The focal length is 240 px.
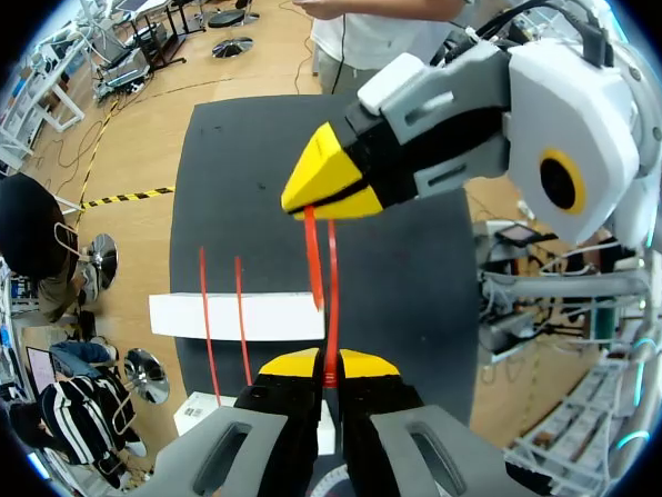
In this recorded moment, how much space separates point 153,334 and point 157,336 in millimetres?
27

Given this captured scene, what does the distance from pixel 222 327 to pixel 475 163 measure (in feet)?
1.126

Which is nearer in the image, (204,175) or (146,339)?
(204,175)

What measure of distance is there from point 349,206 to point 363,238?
349 mm

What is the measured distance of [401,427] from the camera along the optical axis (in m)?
0.046

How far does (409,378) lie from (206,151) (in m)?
0.670

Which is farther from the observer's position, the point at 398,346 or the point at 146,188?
the point at 146,188

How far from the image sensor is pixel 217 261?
1.354 ft

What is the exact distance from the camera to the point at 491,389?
129.9 cm

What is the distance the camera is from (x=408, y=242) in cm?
47.8

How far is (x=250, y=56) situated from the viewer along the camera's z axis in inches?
53.66

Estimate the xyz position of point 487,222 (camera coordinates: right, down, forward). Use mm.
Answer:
(835, -138, 1058)

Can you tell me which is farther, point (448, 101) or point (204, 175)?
point (204, 175)

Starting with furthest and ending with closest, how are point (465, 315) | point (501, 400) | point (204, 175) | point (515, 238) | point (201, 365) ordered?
point (501, 400)
point (515, 238)
point (465, 315)
point (204, 175)
point (201, 365)

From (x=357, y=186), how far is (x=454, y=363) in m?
0.541

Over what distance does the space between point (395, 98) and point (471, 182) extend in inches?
71.39

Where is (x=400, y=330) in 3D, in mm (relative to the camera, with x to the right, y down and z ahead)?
(143, 169, 450)

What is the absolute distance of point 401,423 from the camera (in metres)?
0.048

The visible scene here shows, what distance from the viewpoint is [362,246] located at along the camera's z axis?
461mm

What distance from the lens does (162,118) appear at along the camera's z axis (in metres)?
1.188

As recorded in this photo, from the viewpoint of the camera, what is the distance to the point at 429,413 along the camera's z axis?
50 millimetres

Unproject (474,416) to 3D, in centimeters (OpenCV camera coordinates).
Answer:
(114.3, 133.9, 125.1)

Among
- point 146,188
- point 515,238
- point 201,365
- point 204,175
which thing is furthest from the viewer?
point 146,188
